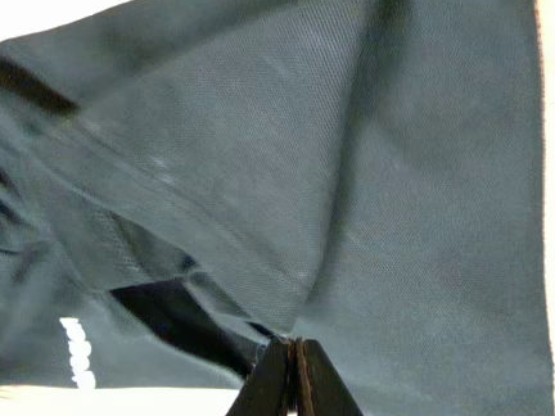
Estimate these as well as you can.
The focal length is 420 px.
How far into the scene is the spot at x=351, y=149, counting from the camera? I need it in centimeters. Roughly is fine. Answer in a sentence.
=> The distance between the lens and the spot at x=351, y=149 is 16 centimeters.
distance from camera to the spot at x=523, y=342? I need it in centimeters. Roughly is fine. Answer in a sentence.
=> The distance from the camera to the spot at x=523, y=342 is 17 centimeters.
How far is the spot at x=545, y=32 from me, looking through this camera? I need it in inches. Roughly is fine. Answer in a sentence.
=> The distance between the lens and the spot at x=545, y=32 is 5 inches.
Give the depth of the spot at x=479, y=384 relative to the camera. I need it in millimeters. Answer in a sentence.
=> The range from the camera to the spot at x=479, y=384 is 182 millimeters.
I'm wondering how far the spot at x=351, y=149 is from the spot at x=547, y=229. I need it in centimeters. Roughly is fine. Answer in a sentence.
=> A straight line from the spot at x=547, y=229 to the spot at x=351, y=149 would be 8 centimeters long.
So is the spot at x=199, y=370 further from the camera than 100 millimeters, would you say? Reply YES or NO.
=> YES
